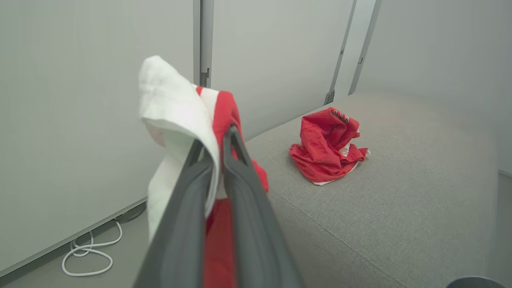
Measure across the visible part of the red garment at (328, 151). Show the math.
True size: about 15.0 cm
Opposite edges: (315, 112), (337, 178)
Size in the image = sqrt((337 - 315)^2 + (178 - 112)^2) = 70 px
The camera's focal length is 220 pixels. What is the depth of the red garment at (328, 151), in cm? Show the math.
Distance from the camera = focal length * true size / size in the image = 220 * 15.0 / 70 = 47.1 cm
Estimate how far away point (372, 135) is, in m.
0.645
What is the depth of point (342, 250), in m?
0.378
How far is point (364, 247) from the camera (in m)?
0.368
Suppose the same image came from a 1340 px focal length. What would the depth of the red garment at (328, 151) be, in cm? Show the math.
Distance from the camera = focal length * true size / size in the image = 1340 * 15.0 / 70 = 287.1 cm
